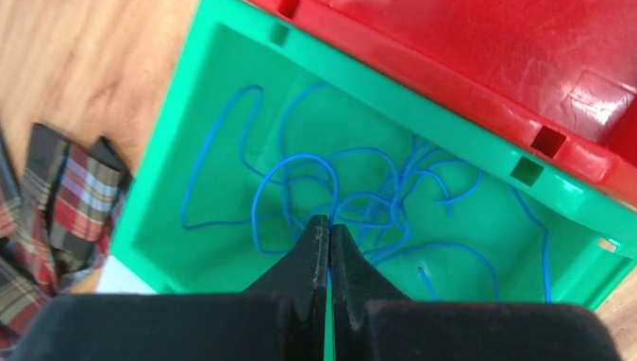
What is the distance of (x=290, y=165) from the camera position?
8.85 inches

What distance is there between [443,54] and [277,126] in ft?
0.30

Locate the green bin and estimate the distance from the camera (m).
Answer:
(398, 99), 0.123 m

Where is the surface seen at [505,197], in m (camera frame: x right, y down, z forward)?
(0.086, 0.008, 0.185)

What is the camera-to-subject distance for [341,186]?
0.22m

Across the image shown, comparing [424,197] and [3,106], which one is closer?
[424,197]

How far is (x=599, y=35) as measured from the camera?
0.534ft

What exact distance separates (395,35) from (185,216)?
0.13m

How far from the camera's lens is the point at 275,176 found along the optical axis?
229 mm

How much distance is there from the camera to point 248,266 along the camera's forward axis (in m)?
0.20

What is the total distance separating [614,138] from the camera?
160 mm

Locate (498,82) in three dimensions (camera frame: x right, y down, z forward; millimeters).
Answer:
(81, -44, 179)

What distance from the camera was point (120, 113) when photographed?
0.27 metres

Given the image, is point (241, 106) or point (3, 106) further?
point (3, 106)

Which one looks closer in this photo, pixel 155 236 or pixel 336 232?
pixel 336 232

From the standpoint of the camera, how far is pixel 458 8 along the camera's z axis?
182 mm

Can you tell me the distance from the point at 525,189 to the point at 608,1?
0.11m

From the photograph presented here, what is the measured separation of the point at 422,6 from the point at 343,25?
0.08m

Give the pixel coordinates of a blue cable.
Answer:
(303, 163)
